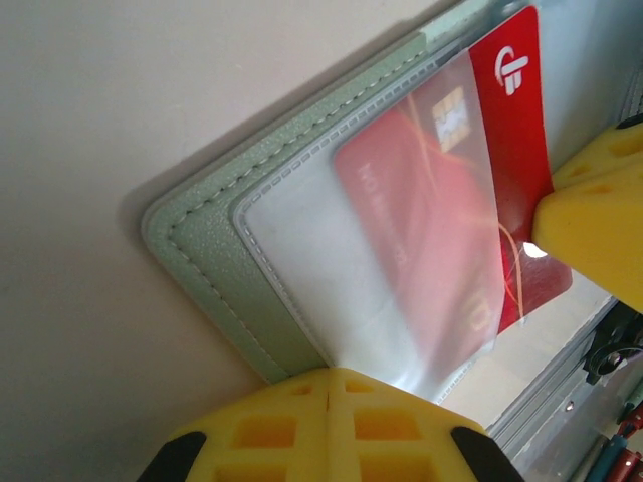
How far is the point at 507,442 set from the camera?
0.246 meters

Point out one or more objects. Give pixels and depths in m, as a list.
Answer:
- red credit card (514, 151): 0.093 m
- green cover (216, 265): 0.064 m

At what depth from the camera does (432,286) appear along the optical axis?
0.324ft

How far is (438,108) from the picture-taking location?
0.253 ft

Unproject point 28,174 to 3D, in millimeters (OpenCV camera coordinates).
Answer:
(-34, -8, 45)

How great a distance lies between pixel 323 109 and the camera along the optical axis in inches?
2.56

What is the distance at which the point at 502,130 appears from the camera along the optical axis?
0.289 feet

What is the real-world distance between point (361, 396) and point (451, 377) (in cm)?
6.4

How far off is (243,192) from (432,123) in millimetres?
41

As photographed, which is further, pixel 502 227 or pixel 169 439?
pixel 502 227

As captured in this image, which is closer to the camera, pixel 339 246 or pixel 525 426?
pixel 339 246

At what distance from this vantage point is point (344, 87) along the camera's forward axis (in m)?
0.065

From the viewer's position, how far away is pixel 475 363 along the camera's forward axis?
0.157 meters

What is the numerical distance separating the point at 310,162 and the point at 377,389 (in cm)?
4.6

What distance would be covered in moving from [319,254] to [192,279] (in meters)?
0.024

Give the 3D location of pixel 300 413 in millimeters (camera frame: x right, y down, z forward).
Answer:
(-4, 30, 69)

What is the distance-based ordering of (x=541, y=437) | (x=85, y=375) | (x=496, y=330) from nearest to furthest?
1. (x=85, y=375)
2. (x=496, y=330)
3. (x=541, y=437)

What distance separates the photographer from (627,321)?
0.967 feet
